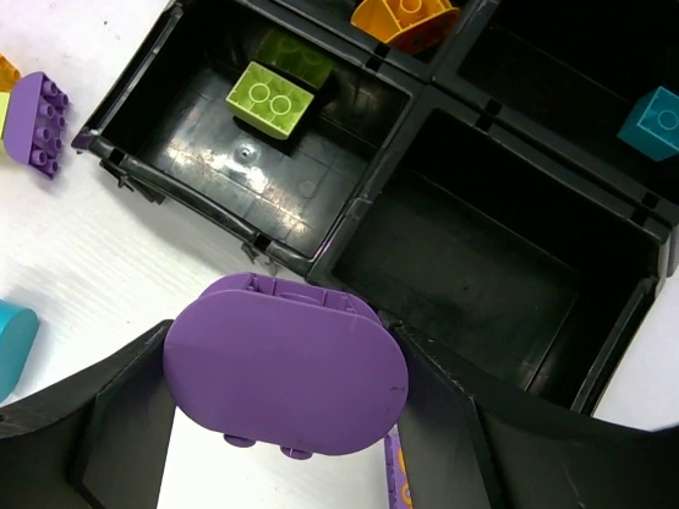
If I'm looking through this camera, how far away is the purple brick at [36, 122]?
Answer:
About 0.30 metres
